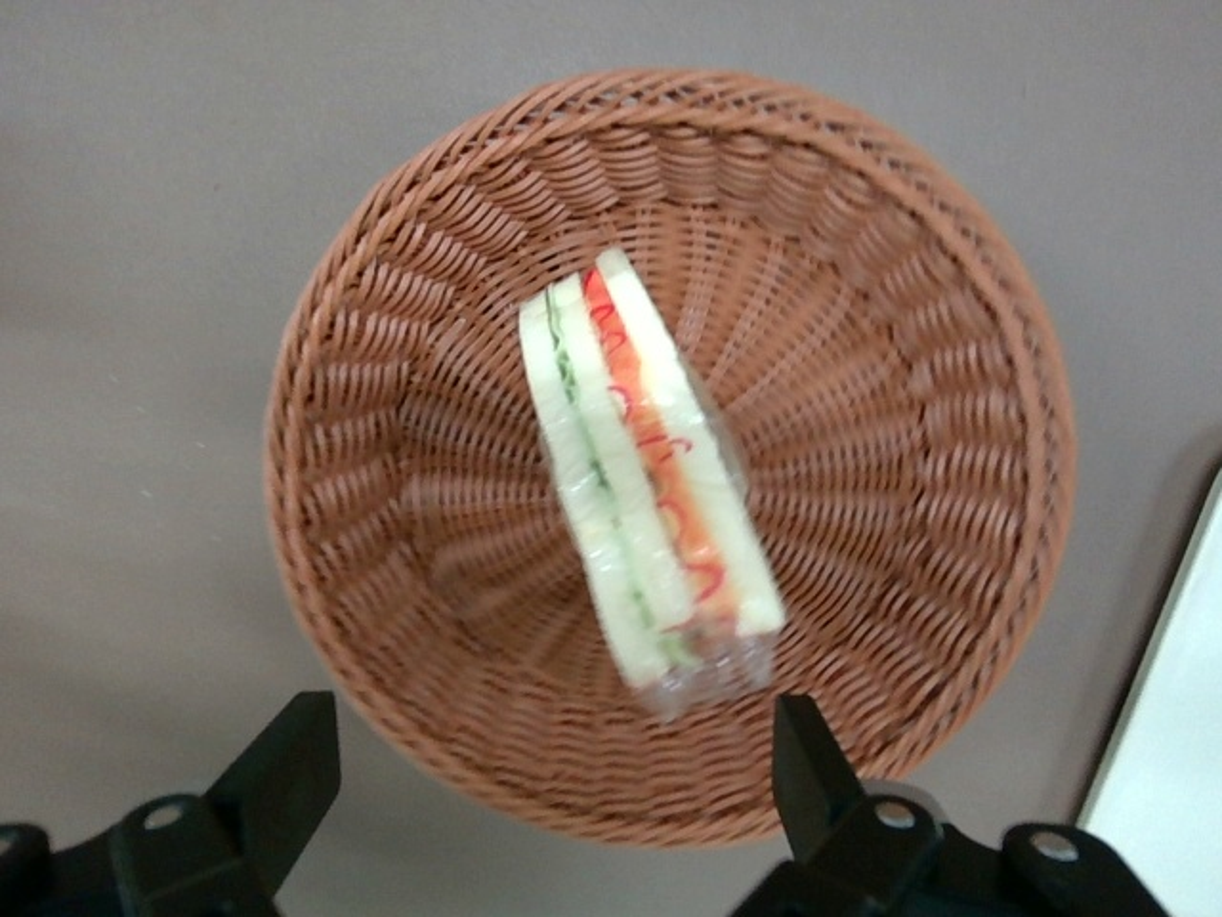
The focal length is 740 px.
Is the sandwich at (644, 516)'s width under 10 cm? yes
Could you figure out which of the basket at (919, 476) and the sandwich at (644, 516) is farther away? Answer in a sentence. Looking at the basket at (919, 476) and the sandwich at (644, 516), the one further back is the basket.
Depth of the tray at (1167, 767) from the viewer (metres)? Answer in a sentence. The tray at (1167, 767) has a depth from the camera of 0.345 m.
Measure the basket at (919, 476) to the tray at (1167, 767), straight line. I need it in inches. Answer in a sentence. The Euclidean distance from the basket at (919, 476) to the tray at (1167, 767) measures 7.7 in.
